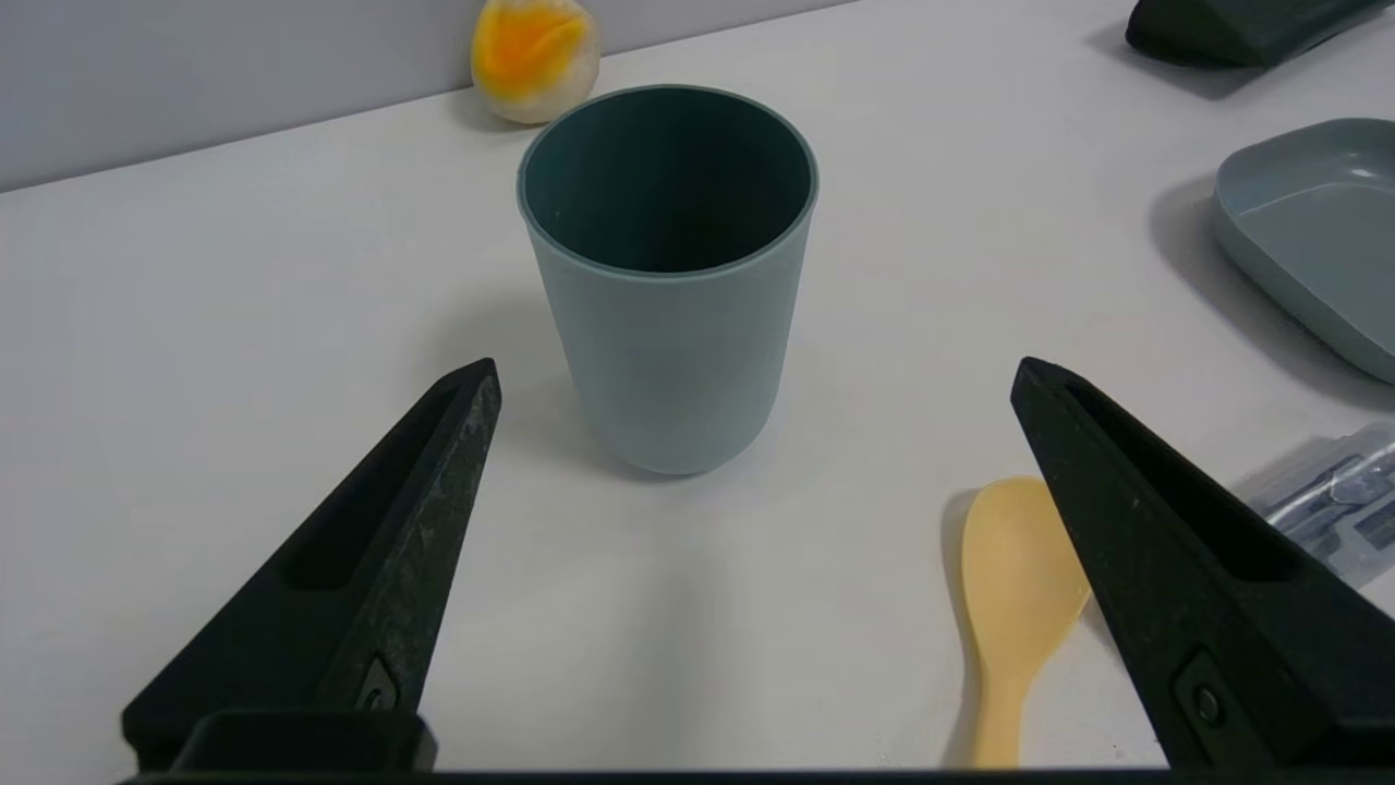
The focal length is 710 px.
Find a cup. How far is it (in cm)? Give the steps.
Location: (666, 172)
Edge pixels: (615, 452), (686, 86)
Span in pixels = √((686 − 615)² + (452 − 86)²) = 373 px
Real span ≈ 11.0 cm
Distance from the camera = focal length × real span ÷ span in pixels = 710 × 11.0 ÷ 373 = 20.9 cm
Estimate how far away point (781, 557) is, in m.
0.23
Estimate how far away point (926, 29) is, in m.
0.41
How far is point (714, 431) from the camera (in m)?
0.21
